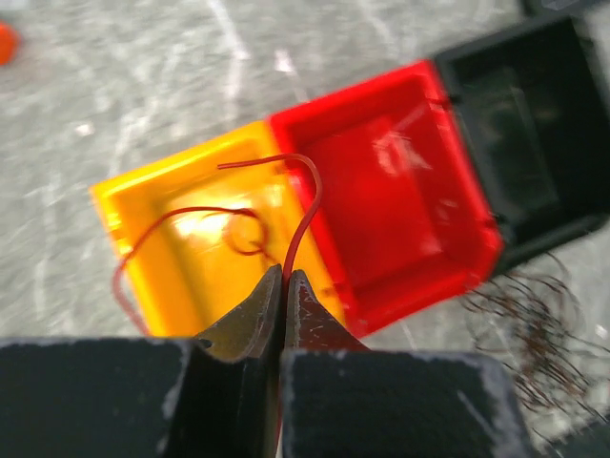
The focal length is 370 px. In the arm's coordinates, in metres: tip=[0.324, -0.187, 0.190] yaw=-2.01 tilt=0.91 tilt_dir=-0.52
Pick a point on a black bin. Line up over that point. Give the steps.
Black bin: pixel (526, 85)
Spot straight below the gripper: (277, 257)
Error right in the picture ≈ 0.219 m
Error up in the picture ≈ 0.154 m
Picture right, in the arm's axes = (cos(yaw), sin(yaw)) = (cos(-2.01), sin(-2.01)) = (-0.425, -0.905)
Picture up, in the arm's axes = (-sin(yaw), cos(yaw)) = (0.905, -0.425)
Move = error right × picture right + error up × picture up = 0.219 × (-0.425, -0.905) + 0.154 × (0.905, -0.425) = (0.046, -0.264) m
Goal = tip + move = (0.324, -0.187) + (0.046, -0.264) = (0.370, -0.451) m
Distance to move = √(0.046² + (-0.264)²) = 0.268 m
Lined up to begin with (within 0.02 m)? 0.268 ≥ 0.02, so no
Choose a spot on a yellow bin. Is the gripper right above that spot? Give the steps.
Yellow bin: pixel (187, 276)
Spot straight below the gripper: (277, 257)
Error right in the picture ≈ -0.076 m
Error up in the picture ≈ -0.016 m
Picture right, in the arm's axes = (cos(yaw), sin(yaw)) = (cos(-2.01), sin(-2.01)) = (-0.425, -0.905)
Picture up, in the arm's axes = (-sin(yaw), cos(yaw)) = (0.905, -0.425)
Move = error right × picture right + error up × picture up = -0.076 × (-0.425, -0.905) + (-0.016) × (0.905, -0.425) = (0.018, 0.076) m
Goal = tip + move = (0.324, -0.187) + (0.018, 0.076) = (0.342, -0.111) m
Distance to move = √(0.018² + 0.076²) = 0.078 m
Lined up (within 0.02 m)? 0.078 ≥ 0.02, so no
